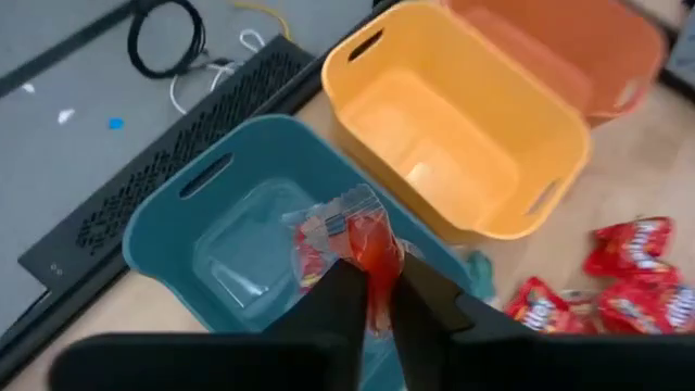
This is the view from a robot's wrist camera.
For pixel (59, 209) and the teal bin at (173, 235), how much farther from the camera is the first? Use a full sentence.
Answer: How much farther pixel (59, 209) is than the teal bin at (173, 235) from the camera: 34.1 inches.
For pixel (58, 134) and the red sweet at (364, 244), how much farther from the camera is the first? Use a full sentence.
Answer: How much farther pixel (58, 134) is than the red sweet at (364, 244) from the camera: 43.7 inches.
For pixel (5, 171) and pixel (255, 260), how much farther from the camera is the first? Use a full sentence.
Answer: How much farther pixel (5, 171) is than pixel (255, 260) from the camera: 33.4 inches.
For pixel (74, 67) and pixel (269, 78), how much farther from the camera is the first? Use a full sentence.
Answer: How much farther pixel (74, 67) is than pixel (269, 78) from the camera: 24.2 inches.
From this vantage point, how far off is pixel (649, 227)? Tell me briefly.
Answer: Pixel (649, 227) is at a depth of 12.5 inches.
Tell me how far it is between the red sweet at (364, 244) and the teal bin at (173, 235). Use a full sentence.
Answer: The estimated distance from the teal bin at (173, 235) to the red sweet at (364, 244) is 8.1 inches.
